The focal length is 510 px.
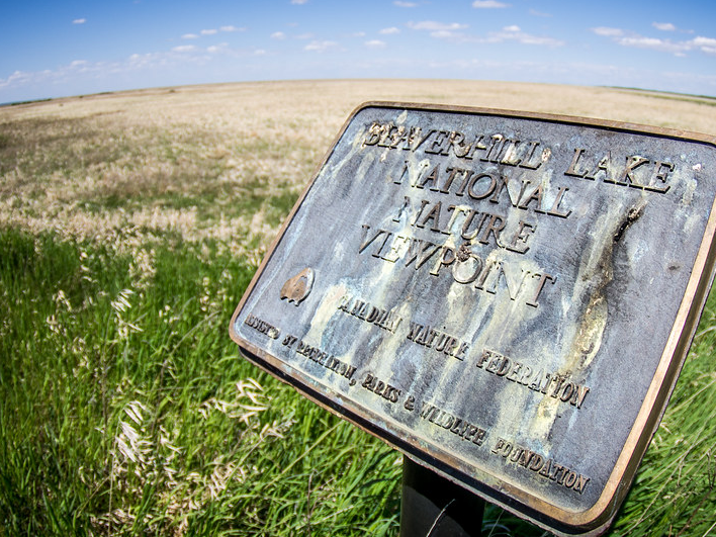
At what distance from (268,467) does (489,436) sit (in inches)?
56.3

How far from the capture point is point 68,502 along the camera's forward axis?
222cm

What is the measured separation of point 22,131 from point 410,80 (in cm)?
6667

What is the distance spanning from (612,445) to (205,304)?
3.04 meters

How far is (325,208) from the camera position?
206cm

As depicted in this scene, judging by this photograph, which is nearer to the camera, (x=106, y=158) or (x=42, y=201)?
(x=42, y=201)

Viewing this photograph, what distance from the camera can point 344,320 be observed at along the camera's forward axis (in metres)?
1.73

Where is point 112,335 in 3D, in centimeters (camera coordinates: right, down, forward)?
(-158, 43, 338)

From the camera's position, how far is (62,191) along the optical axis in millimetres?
8999

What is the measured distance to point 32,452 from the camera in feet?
7.65

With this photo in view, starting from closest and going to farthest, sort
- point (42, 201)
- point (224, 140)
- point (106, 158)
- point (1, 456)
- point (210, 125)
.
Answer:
point (1, 456) → point (42, 201) → point (106, 158) → point (224, 140) → point (210, 125)

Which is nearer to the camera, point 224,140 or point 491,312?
point 491,312

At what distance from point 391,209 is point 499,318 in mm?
608

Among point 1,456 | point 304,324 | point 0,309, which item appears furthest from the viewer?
point 0,309

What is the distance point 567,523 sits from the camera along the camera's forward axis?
1.19m

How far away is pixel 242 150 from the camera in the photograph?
47.2 ft

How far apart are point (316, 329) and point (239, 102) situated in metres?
36.5

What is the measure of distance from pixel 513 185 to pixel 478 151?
232mm

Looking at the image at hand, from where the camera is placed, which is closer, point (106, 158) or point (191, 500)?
point (191, 500)

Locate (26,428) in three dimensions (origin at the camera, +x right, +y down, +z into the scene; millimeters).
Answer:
(-1586, 765, 2536)

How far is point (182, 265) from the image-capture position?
456cm

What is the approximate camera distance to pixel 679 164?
1.45m

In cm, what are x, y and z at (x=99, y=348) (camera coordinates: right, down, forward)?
(-153, 47, 310)
